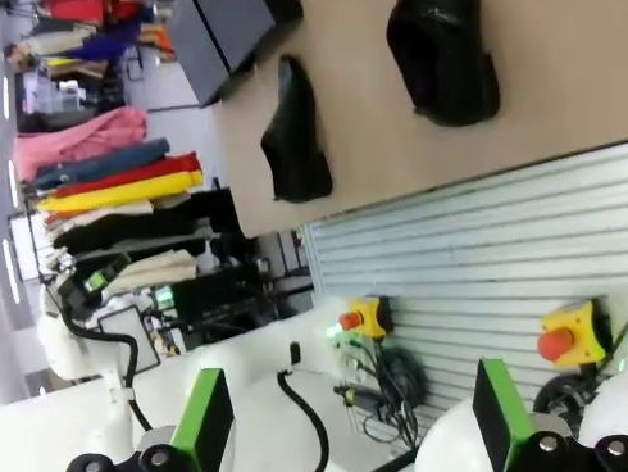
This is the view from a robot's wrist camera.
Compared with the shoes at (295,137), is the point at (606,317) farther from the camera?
No

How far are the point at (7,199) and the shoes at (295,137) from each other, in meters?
4.407

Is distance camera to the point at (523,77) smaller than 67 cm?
Yes

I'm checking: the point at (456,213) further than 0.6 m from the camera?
Yes

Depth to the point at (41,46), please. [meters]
3.951

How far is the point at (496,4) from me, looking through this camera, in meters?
0.447

